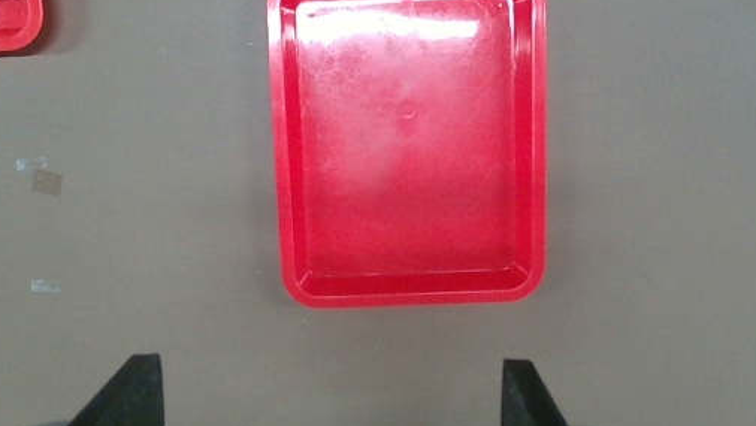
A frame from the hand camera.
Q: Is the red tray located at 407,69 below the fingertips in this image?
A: no
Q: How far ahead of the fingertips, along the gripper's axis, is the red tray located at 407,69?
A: ~43 centimeters
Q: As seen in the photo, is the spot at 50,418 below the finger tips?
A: yes
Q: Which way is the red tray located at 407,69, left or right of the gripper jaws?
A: right
